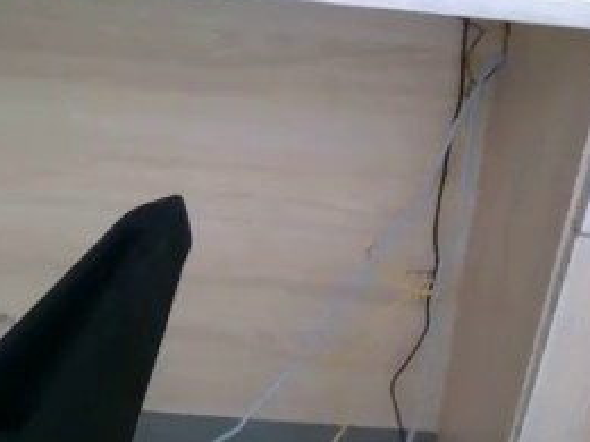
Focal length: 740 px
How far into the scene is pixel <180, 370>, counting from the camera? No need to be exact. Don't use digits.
One hundred twenty-three centimetres
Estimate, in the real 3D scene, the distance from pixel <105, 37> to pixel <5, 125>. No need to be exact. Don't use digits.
Twenty centimetres
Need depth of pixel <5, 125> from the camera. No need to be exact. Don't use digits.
One hundred centimetres
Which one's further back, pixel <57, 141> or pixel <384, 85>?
Pixel <57, 141>
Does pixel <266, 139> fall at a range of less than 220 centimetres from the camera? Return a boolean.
True
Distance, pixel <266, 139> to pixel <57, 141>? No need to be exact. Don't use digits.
Twenty-seven centimetres
